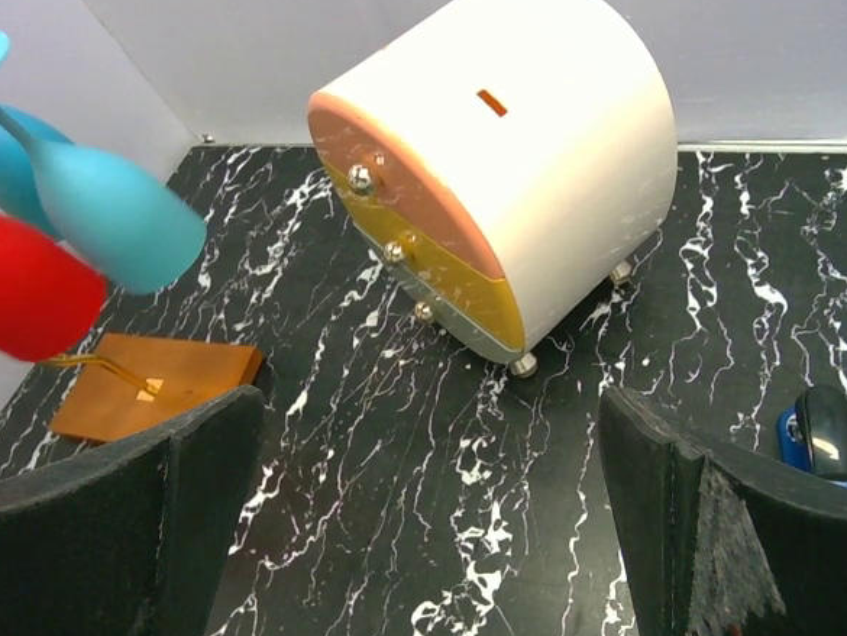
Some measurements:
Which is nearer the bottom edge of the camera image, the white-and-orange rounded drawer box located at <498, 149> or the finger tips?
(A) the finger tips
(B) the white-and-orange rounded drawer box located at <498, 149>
(A)

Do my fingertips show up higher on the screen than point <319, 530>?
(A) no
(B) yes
(B)

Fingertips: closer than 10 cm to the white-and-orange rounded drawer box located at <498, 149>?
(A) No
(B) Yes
(A)

